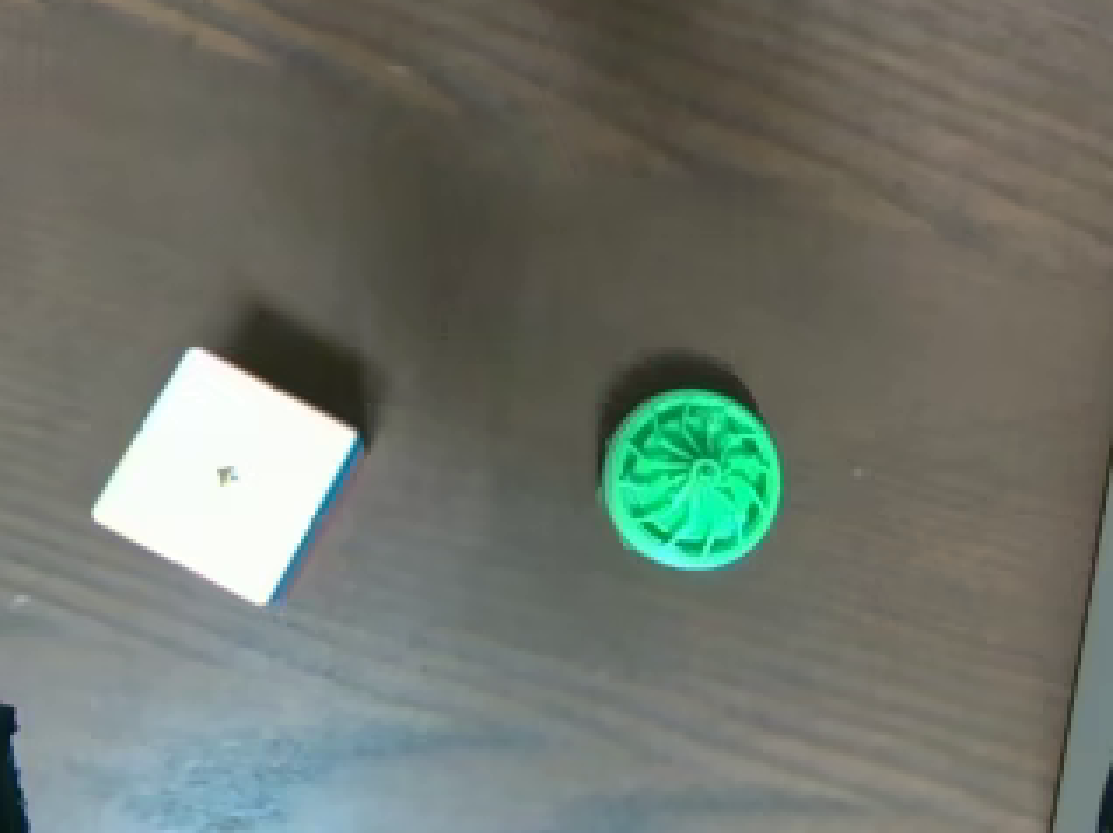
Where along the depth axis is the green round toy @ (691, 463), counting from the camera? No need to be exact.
33 centimeters, roughly.
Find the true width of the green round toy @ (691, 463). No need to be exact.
Best guess: 5 centimeters.
